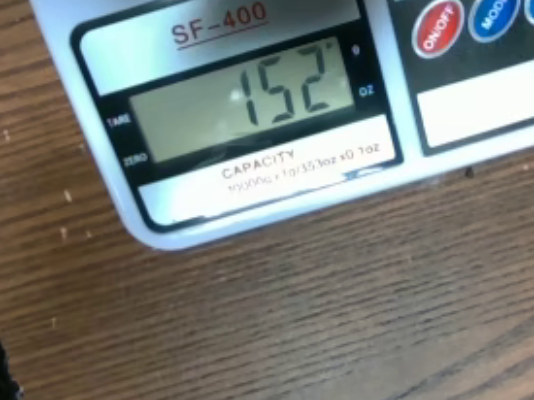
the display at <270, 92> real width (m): 0.017
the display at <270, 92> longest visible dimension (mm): 52
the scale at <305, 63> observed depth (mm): 154
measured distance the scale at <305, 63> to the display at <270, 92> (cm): 1.1
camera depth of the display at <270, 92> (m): 0.155
